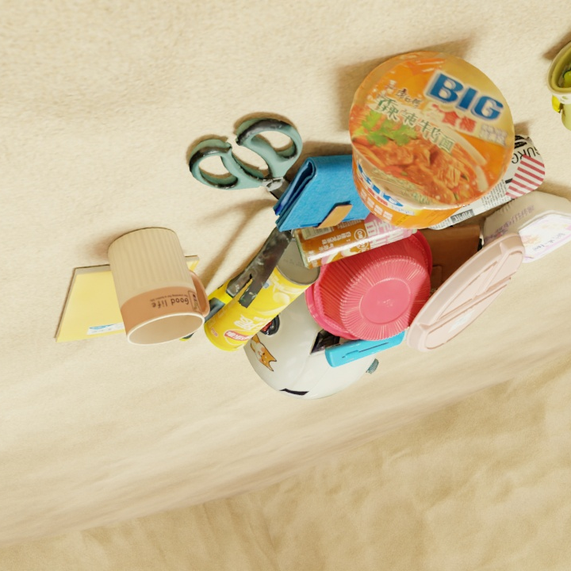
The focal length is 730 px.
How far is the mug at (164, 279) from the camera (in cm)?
81.0
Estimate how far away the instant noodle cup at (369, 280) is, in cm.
99.7
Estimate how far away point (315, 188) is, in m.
0.783
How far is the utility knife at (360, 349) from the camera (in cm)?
107.8
